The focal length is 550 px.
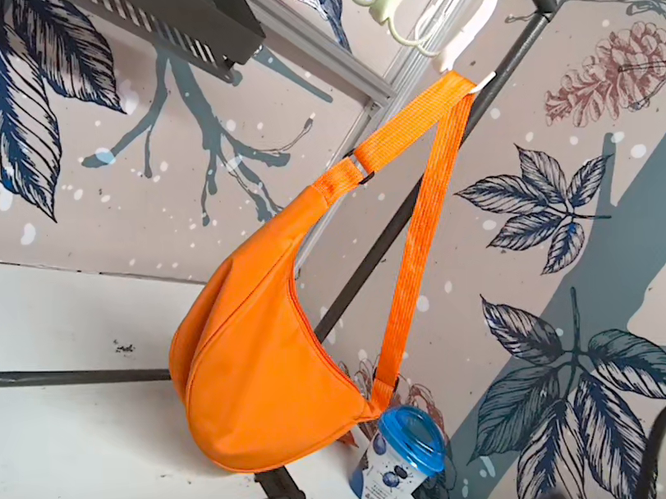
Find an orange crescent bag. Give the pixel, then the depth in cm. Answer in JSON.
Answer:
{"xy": [259, 368], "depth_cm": 55.3}

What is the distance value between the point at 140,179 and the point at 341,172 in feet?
1.314

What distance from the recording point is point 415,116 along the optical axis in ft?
1.629

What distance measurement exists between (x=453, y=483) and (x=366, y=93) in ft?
1.970

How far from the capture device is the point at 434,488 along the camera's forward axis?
33.26 inches

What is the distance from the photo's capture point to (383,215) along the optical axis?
0.953 m

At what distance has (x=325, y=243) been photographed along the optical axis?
1027 mm

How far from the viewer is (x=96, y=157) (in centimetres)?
72.1

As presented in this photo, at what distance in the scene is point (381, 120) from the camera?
3.182ft

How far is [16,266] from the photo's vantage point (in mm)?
687

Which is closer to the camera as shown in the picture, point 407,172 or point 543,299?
point 543,299

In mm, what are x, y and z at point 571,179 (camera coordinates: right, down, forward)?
(323, -91, 748)

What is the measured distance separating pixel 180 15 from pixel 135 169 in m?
0.316

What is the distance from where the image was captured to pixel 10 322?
604mm

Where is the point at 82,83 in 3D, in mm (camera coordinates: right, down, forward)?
(-299, -187, 655)

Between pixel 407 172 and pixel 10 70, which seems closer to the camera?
pixel 10 70

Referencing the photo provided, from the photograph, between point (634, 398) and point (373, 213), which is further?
point (373, 213)

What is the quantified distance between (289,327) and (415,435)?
0.249 m
